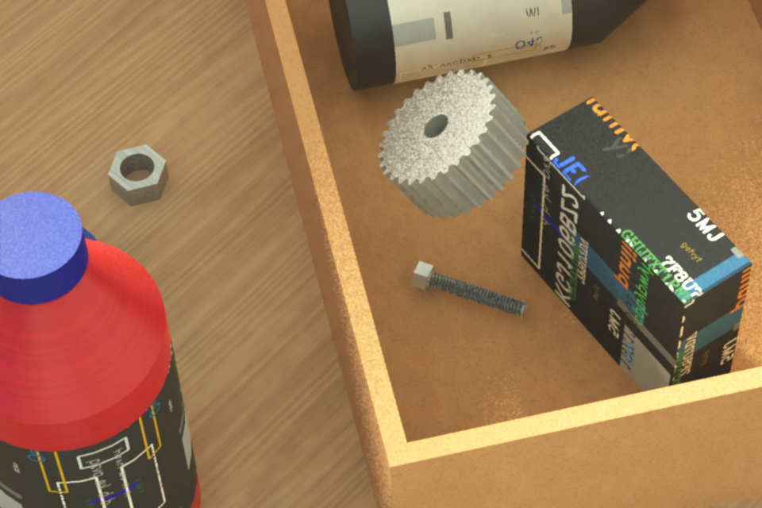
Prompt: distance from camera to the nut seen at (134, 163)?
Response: about 0.811 metres

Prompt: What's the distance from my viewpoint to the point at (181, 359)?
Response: about 0.766 metres

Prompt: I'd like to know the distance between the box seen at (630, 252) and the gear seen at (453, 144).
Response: about 0.068 metres

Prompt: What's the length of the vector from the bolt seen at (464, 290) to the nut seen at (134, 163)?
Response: about 0.138 metres

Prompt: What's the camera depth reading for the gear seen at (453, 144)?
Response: about 0.711 metres

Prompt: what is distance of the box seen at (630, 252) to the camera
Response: about 0.700 metres

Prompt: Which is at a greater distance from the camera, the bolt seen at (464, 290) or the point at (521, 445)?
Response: the bolt seen at (464, 290)

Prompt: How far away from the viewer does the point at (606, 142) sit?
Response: about 0.721 metres

